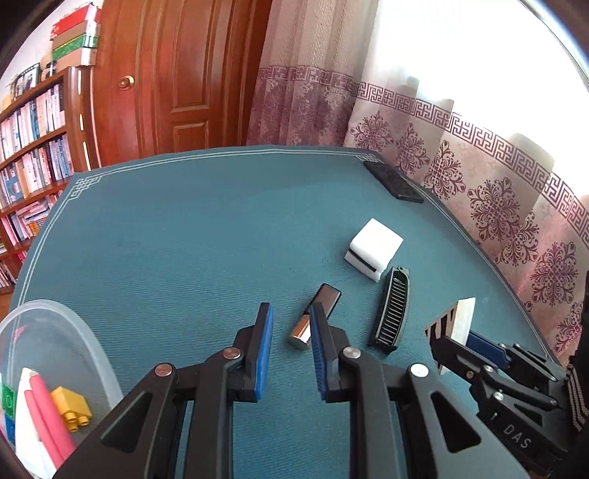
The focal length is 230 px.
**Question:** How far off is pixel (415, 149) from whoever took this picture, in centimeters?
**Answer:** About 44.6 cm

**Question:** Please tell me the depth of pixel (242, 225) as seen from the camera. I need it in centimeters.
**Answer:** About 25.9 cm

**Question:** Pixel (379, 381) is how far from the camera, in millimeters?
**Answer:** About 61 mm

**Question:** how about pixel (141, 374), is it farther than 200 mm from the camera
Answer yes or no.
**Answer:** No

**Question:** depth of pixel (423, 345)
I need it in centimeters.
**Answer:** About 17.8 cm

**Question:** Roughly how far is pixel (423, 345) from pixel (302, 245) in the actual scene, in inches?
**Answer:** About 6.6 in

